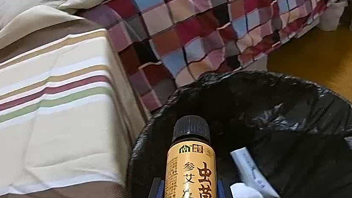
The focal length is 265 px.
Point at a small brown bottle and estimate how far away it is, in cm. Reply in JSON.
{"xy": [189, 188], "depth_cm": 10.4}
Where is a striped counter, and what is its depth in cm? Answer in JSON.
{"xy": [54, 111], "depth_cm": 21.4}
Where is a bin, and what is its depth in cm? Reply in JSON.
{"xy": [340, 119], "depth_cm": 27.3}
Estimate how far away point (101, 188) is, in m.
0.15
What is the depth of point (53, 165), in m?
0.17
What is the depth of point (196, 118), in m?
0.14
